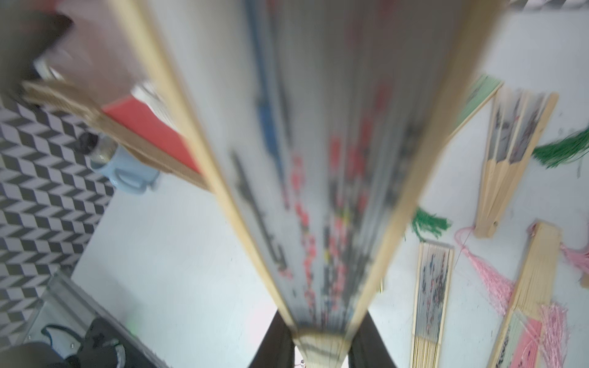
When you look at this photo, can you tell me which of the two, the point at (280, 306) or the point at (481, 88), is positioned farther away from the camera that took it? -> The point at (481, 88).
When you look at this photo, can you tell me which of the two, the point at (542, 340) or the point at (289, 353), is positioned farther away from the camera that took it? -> The point at (542, 340).
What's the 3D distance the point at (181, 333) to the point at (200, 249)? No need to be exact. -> ~125 millimeters.
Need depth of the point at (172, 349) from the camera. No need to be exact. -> ~331 millimeters.
